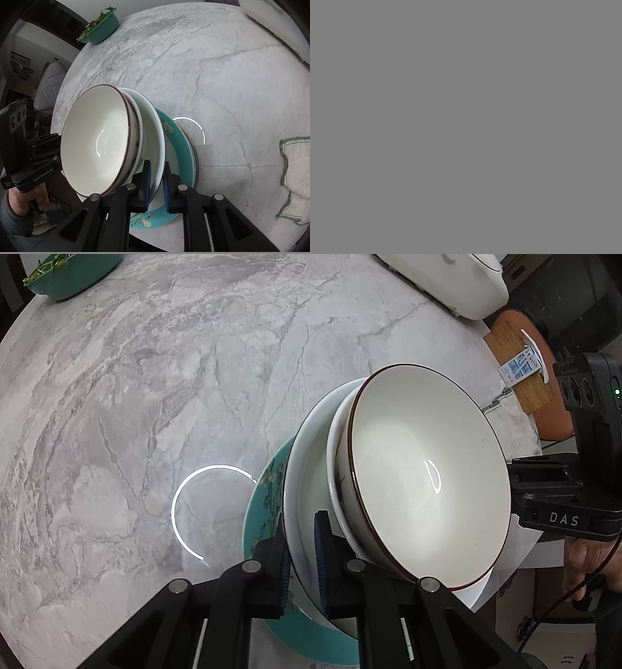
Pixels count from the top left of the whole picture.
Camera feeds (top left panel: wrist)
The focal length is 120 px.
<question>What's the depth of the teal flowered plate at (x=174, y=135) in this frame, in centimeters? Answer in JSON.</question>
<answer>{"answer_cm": 15.6}</answer>
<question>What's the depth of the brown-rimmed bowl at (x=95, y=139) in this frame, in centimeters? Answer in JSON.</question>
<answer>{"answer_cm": 15.3}</answer>
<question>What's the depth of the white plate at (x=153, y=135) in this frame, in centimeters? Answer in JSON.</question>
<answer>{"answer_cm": 11.3}</answer>
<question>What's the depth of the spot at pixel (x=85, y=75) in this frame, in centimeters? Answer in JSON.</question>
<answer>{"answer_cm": 36.5}</answer>
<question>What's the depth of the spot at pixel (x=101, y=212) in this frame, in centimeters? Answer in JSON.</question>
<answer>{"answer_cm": 6.1}</answer>
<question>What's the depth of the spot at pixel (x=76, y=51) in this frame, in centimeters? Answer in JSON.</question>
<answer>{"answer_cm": 140.3}</answer>
